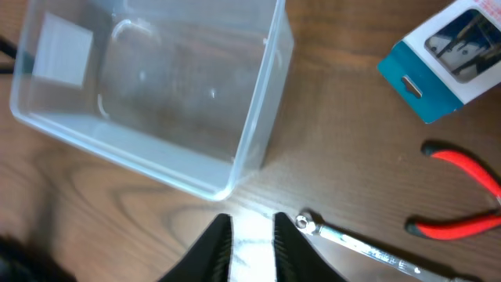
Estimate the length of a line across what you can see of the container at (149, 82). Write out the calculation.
Real size ~ 31.3 cm
Opposite edges: (19, 47), (277, 107)
Size in the image = sqrt((277 - 19)**2 + (107 - 47)**2) = 265 px
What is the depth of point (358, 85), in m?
0.26
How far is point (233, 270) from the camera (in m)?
0.30
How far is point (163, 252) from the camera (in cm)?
33.9
